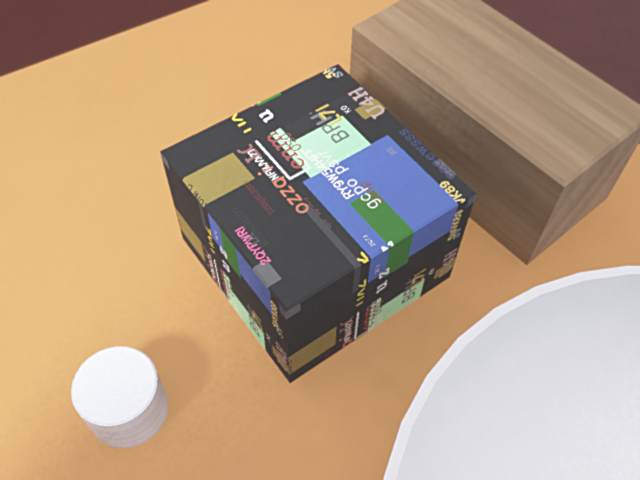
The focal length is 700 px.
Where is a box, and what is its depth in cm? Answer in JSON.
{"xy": [317, 215], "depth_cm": 22.5}
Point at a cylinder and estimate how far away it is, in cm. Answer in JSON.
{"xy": [120, 396], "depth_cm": 22.4}
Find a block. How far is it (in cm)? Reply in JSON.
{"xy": [499, 114], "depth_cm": 25.5}
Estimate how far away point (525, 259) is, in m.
0.278
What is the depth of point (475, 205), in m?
0.284
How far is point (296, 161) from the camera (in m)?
0.238
